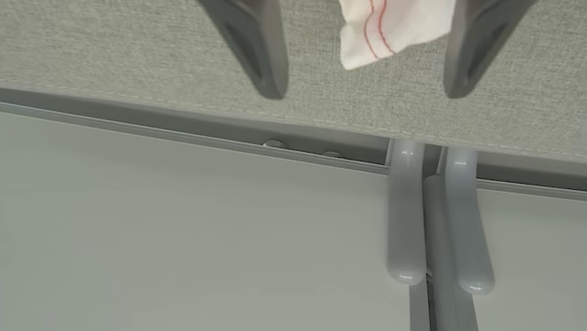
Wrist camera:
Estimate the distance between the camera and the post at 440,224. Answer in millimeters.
484 millimetres
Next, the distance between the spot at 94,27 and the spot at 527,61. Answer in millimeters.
171 millimetres
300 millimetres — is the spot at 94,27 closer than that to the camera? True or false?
true
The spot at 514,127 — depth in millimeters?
182 millimetres
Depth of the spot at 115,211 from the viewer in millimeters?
496 millimetres
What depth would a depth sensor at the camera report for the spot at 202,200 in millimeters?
512 millimetres
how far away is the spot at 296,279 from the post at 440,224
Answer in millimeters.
173 millimetres
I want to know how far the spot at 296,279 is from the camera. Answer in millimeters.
436 millimetres
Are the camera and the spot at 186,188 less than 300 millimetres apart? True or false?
false
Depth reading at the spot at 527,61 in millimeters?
155 millimetres
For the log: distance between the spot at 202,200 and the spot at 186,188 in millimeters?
27 millimetres
